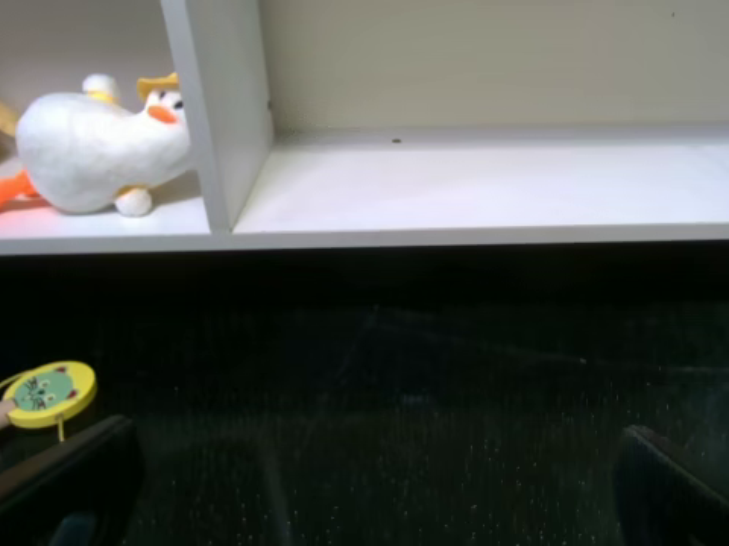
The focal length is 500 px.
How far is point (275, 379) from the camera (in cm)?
32.0
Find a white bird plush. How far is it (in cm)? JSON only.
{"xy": [100, 152], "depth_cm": 31.1}
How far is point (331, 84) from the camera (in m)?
0.438
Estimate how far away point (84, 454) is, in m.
0.080
